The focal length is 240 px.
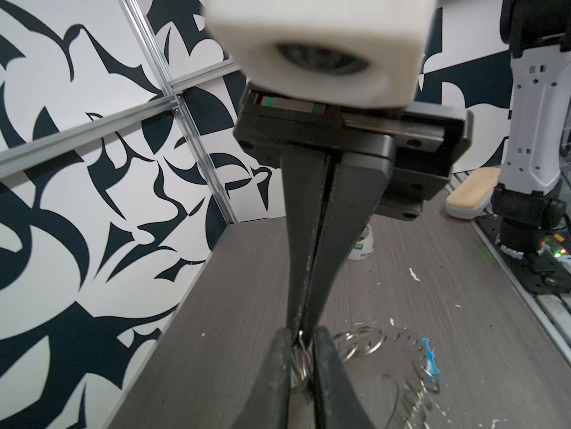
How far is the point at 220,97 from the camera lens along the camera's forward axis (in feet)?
2.325

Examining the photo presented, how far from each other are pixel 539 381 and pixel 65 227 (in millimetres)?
764

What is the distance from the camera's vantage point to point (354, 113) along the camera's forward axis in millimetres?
100

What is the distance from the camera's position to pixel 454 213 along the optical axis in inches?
21.58

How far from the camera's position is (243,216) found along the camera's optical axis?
92.2 cm

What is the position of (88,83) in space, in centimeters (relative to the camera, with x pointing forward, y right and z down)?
(51.8, -40.9, -25.6)

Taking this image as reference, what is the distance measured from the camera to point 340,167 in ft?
0.306

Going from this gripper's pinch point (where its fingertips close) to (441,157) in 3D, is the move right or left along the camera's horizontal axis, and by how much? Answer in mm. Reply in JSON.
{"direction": "right", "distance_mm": 65}

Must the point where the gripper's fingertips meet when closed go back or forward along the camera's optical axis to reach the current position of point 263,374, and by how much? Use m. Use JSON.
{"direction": "back", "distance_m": 0.025}

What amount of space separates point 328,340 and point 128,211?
622 millimetres

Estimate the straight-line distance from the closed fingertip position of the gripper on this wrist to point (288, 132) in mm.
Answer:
81

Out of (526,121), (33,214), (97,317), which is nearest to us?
(526,121)

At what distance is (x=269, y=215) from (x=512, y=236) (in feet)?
2.224

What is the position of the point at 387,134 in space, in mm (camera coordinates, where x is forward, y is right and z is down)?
(97, 43, -32)

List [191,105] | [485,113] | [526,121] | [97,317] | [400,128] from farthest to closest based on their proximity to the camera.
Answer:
[191,105] → [485,113] → [97,317] → [526,121] → [400,128]

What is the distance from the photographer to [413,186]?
0.119 m

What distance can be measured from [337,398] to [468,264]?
526mm

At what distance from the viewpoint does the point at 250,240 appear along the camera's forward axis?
2.512 ft

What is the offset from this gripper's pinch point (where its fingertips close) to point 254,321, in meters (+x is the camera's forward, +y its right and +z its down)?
(0.422, -0.066, 0.162)

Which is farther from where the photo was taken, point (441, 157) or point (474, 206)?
point (474, 206)

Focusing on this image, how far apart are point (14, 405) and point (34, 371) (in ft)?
0.125

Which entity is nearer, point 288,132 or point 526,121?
point 288,132

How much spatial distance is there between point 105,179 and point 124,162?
0.204 ft

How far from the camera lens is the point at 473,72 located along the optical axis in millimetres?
555

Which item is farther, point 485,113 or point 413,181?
point 485,113

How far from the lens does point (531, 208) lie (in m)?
0.356

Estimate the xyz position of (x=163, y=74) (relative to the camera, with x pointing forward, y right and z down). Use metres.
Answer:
(0.686, -0.340, -0.370)
